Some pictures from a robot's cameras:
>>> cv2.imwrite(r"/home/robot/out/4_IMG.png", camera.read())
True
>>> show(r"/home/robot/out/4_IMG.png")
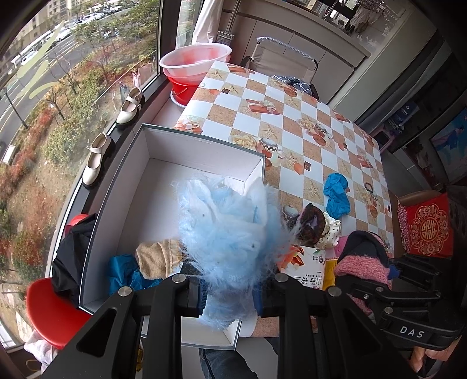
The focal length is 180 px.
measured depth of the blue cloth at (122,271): 0.201 m
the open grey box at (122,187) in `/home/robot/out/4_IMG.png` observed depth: 0.234 m
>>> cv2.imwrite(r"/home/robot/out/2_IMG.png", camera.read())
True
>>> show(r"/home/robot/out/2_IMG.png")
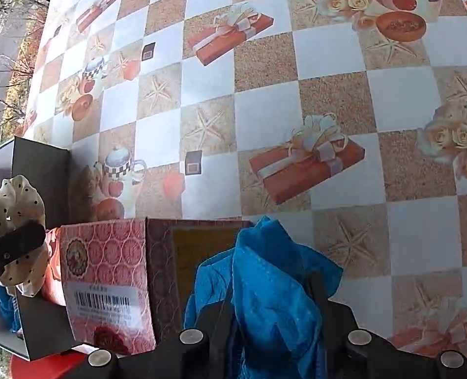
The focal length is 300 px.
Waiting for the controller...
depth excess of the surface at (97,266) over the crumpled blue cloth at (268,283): 0.067 m
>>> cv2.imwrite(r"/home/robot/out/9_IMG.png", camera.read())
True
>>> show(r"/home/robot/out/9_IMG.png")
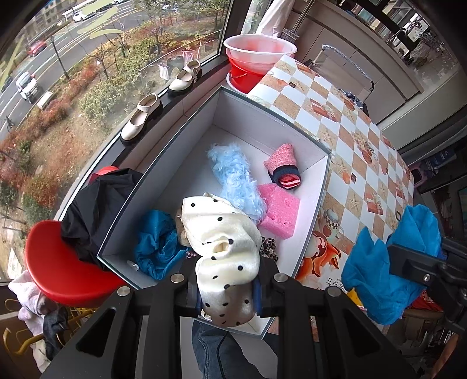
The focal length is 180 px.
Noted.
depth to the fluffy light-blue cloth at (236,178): 0.254 m
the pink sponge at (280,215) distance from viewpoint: 0.249 m
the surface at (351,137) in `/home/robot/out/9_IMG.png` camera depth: 0.424 m
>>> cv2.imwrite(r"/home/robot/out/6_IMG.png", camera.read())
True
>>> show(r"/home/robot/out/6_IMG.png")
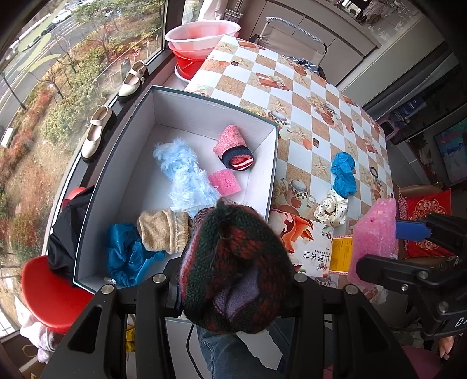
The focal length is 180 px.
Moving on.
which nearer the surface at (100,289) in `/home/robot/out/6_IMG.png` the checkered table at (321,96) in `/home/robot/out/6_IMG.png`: the surface at (100,289) in `/home/robot/out/6_IMG.png`
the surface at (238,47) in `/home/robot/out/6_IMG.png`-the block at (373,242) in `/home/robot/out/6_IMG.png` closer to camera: the block at (373,242) in `/home/robot/out/6_IMG.png`
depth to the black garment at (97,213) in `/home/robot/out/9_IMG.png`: 0.366 m
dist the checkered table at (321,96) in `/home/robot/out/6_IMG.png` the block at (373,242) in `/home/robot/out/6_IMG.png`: 0.571 m
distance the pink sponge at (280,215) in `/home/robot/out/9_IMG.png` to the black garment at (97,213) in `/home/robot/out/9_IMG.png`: 0.427 m
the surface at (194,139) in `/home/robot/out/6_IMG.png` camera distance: 0.310 m
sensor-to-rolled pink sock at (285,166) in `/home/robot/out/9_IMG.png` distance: 0.269 m
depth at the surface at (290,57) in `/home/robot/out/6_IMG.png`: 0.700 m
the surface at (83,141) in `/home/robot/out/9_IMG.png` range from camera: 0.713 m
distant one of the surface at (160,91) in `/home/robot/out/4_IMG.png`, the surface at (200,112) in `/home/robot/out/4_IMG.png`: the surface at (160,91) in `/home/robot/out/4_IMG.png`
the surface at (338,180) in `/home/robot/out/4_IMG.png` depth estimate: 0.385 m
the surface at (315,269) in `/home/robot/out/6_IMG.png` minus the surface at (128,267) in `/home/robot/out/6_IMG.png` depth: 0.044 m
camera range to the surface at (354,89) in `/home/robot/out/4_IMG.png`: 0.973 m
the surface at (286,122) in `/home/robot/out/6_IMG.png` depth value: 0.385 m
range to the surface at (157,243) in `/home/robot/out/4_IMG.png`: 0.243 m
